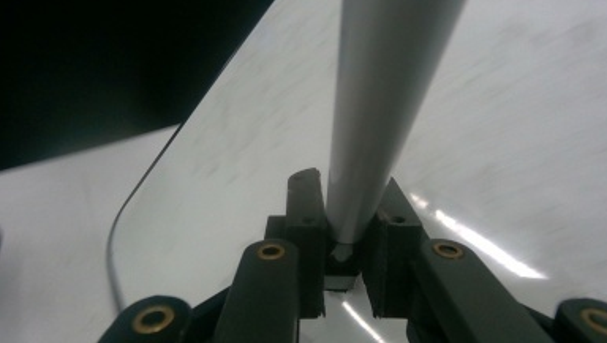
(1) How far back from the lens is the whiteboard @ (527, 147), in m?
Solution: 0.098 metres
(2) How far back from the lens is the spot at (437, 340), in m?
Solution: 0.065 metres
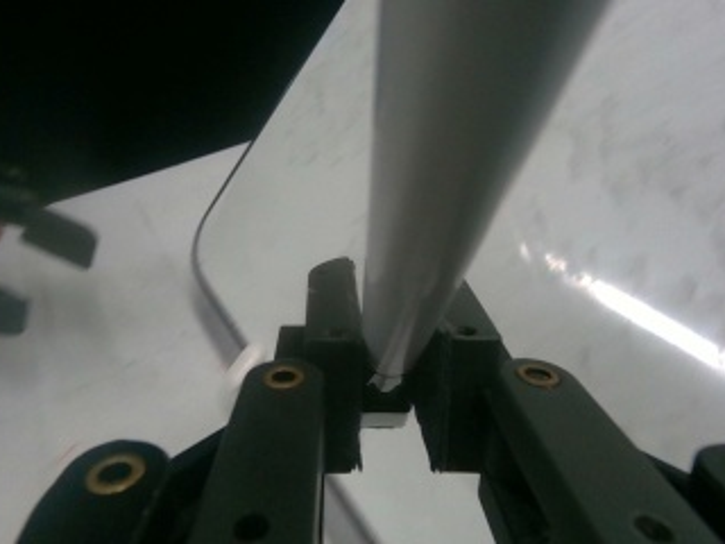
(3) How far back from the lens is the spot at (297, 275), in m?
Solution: 0.221 metres
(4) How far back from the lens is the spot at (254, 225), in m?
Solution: 0.258 metres
